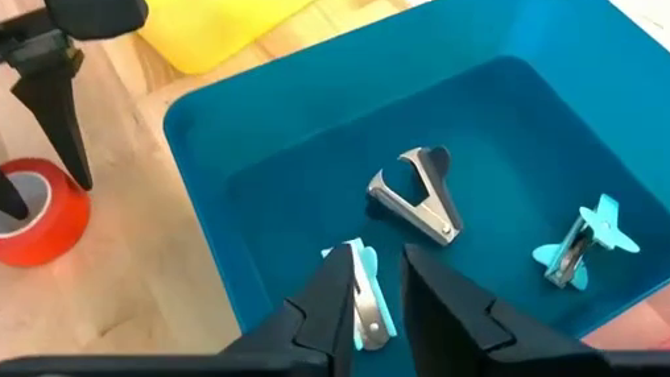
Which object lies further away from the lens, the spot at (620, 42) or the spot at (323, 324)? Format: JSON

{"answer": "spot at (620, 42)"}

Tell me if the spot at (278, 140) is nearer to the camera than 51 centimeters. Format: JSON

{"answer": true}

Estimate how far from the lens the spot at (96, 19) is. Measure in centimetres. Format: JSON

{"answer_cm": 20.3}

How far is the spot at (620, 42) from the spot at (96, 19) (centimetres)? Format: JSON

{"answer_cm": 27.7}

